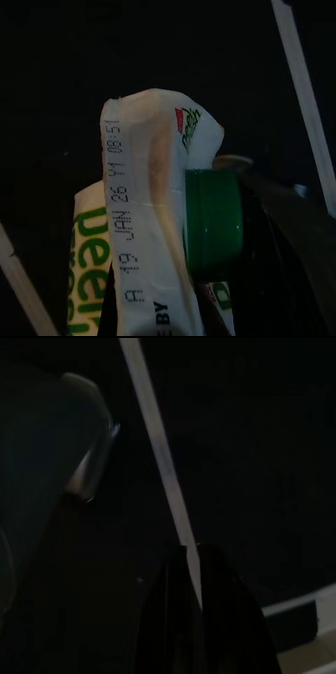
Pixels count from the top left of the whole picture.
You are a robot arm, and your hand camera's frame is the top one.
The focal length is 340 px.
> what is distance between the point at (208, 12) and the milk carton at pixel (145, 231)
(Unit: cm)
Straight line: 61.2cm.
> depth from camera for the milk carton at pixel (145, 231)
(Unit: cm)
Looks like 7.3cm.
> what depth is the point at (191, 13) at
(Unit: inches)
23.6in from the camera.
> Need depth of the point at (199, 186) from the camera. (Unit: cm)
Looks like 8.3cm.
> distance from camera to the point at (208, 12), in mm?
It's roughly 603mm from the lens.
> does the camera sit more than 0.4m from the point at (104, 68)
Yes
